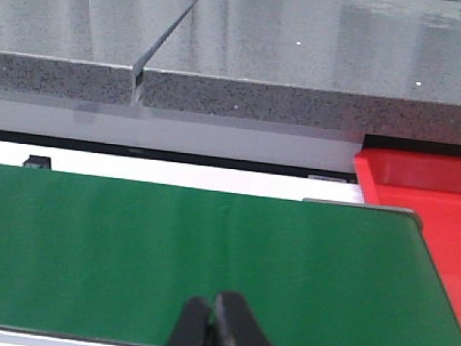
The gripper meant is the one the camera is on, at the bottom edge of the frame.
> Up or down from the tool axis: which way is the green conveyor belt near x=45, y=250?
The gripper should go down.
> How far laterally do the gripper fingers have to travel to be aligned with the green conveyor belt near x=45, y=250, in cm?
9.3 cm to the left or so.
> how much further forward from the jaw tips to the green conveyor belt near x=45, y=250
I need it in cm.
The green conveyor belt near x=45, y=250: 18.0 cm.
